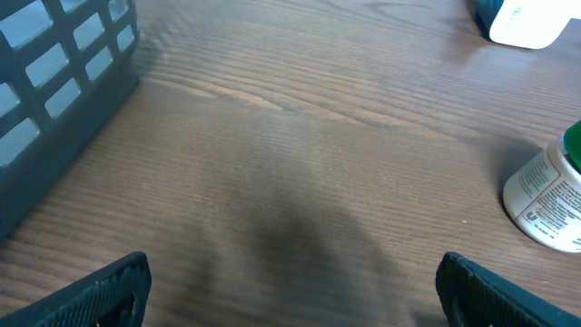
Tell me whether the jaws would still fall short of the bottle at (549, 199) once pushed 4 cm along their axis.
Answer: Yes.
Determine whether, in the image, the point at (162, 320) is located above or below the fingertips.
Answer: In the image, the point at (162, 320) is below the fingertips.
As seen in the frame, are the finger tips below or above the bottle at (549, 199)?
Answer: In the frame, the finger tips are below the bottle at (549, 199).
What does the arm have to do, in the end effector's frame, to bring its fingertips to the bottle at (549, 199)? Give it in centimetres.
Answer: The TCP reaches the bottle at (549, 199) after a tool-frame translation of 16.5 cm right, 3.1 cm down and 8.7 cm forward.
